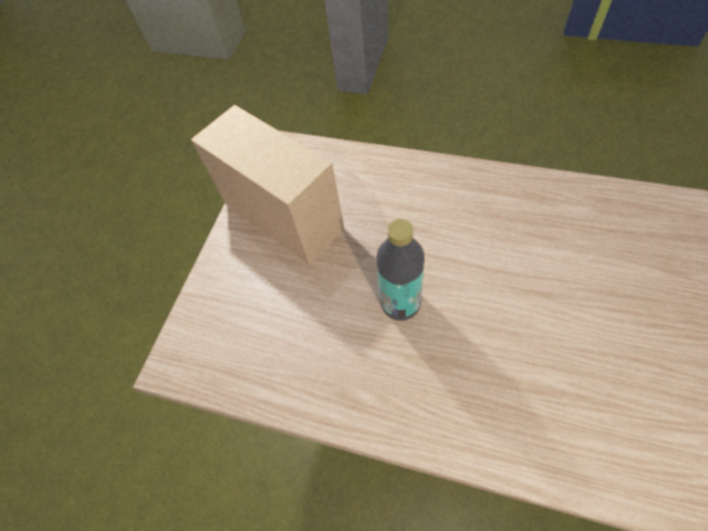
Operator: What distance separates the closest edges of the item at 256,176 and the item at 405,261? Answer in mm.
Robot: approx. 128 millimeters
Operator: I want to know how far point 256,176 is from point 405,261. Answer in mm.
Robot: approx. 249 millimeters
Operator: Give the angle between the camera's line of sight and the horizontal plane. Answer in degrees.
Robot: approx. 60°
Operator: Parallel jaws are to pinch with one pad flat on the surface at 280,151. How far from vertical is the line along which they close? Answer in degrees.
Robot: approx. 0°
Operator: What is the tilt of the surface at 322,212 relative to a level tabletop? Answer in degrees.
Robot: approx. 90°
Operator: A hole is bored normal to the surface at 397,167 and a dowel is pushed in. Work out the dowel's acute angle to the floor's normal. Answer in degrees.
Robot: approx. 0°
